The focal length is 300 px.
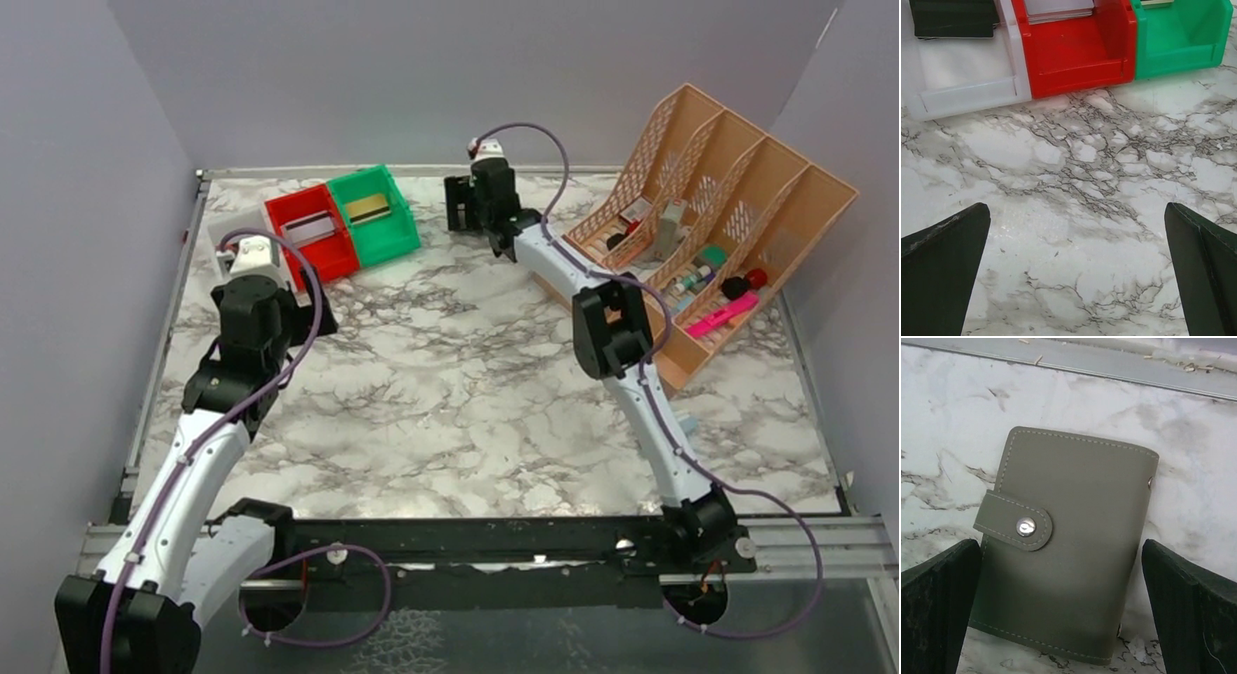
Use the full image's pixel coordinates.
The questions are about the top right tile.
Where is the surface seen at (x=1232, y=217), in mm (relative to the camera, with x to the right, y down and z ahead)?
(197, 60, 349)

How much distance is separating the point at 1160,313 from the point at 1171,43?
0.338m

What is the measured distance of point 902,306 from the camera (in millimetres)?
82

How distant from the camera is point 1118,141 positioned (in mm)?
361

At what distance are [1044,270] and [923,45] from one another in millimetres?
293

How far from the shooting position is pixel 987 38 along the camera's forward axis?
1.239 feet

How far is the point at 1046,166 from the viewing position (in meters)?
0.344

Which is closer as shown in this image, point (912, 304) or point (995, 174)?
point (912, 304)

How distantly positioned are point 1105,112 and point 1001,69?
5.29 inches

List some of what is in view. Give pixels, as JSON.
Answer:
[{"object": "white bin", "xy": [961, 84]}]

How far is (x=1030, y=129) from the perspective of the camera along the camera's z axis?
354 mm

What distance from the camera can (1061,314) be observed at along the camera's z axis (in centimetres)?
30.6

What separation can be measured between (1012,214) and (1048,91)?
5.44 inches

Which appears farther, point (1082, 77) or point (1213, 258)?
point (1082, 77)

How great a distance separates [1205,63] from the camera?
14.41 inches

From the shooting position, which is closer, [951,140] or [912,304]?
[912,304]

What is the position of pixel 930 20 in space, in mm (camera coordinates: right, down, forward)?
(-159, -169, 361)

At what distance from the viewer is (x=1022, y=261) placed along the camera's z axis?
12.43 inches
